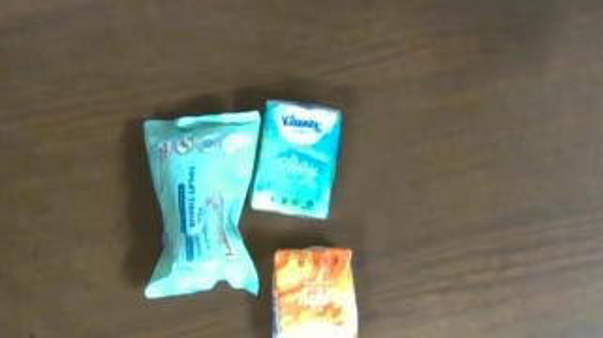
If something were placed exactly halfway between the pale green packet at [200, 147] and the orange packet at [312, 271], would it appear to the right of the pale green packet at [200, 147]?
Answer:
Yes.
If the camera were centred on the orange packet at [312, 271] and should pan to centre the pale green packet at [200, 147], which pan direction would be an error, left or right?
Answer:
Right.
